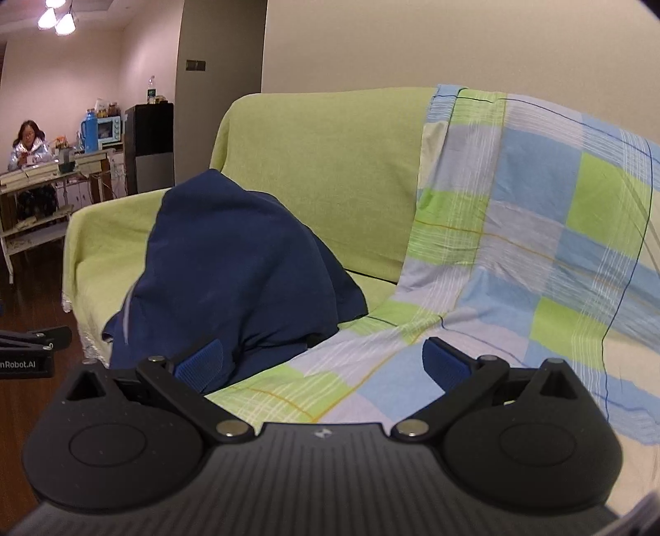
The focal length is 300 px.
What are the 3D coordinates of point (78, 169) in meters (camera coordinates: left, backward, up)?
(1.641, -1.543, 0.652)

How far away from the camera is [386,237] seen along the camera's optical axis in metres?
0.715

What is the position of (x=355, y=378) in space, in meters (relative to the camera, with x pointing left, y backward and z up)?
(-0.038, -0.330, -0.125)

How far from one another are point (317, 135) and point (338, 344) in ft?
2.031

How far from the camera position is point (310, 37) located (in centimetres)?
105.9

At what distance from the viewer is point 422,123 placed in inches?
24.50

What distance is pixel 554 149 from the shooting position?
0.434 metres

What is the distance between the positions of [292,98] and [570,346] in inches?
37.99

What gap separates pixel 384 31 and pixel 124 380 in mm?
1184

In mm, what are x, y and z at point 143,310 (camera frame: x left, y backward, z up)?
(273, -419, -68)

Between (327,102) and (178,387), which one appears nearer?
(178,387)

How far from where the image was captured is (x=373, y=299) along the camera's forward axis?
2.062 feet

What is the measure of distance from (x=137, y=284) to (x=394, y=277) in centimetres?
53.9

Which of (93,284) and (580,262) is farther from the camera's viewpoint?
(93,284)

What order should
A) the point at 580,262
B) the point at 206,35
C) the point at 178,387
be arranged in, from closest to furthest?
1. the point at 178,387
2. the point at 580,262
3. the point at 206,35

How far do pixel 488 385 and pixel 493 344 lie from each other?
0.422m

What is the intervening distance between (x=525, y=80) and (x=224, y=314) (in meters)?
0.921

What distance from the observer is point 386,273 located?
0.726 m

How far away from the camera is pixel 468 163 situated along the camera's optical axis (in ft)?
1.826

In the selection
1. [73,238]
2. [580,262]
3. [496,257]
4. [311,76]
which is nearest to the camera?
[580,262]

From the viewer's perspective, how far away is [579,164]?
15.81 inches

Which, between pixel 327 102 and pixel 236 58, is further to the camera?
pixel 236 58

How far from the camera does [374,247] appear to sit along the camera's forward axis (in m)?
0.742
